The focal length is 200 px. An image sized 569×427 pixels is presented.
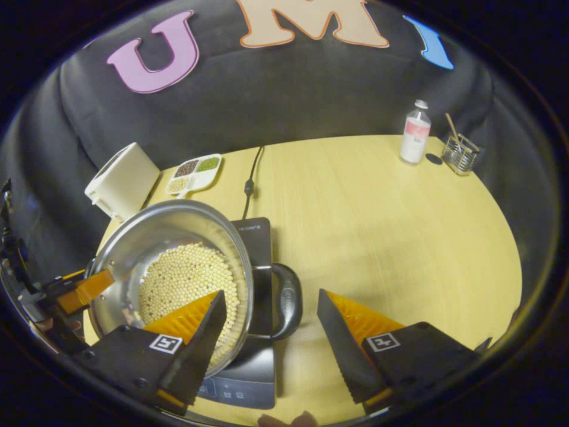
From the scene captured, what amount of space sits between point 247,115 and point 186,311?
50.7 cm

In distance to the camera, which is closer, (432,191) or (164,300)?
(164,300)

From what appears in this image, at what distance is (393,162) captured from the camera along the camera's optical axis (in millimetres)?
422

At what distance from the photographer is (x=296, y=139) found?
20.83 inches

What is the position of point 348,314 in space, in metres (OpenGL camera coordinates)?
(0.043, -0.074, -0.103)

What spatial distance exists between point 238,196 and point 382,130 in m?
0.50

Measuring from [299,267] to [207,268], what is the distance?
142 millimetres

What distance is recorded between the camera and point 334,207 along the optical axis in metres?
0.36

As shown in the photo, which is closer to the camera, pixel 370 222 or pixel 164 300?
pixel 164 300

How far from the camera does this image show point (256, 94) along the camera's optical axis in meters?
0.39

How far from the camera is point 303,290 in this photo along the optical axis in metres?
0.27

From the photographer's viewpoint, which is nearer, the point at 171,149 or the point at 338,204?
the point at 338,204

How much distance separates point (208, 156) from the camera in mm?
514

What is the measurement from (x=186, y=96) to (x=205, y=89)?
0.180 feet

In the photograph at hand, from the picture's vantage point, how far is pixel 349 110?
0.44 m

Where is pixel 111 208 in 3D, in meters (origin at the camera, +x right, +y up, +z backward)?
(-0.433, 0.019, -0.332)

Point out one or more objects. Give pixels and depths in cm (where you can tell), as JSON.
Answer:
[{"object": "wire holder", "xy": [459, 155]}, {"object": "small bottle", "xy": [415, 132], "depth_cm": 32.5}, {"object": "cooktop", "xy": [250, 229], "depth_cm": 27.8}, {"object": "pot", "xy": [159, 228], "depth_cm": 24.0}]

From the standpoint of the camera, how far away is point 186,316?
95 millimetres
